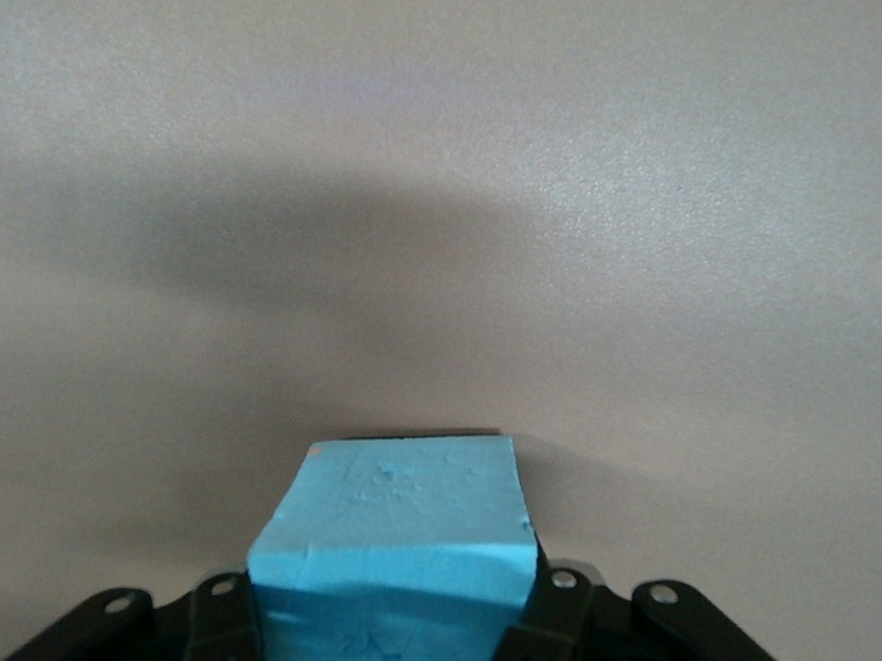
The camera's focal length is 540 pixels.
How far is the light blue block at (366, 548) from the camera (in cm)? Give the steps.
True span ≈ 5.9 cm
Opposite edges: (251, 548), (536, 548)
Span in the image = 536 - 251 = 285 px
Depth = focal length * true span / span in the image = 540 * 5.9 / 285 = 11.2 cm
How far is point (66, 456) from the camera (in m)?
0.177
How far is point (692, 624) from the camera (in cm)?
9.6
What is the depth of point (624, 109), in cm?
14.6
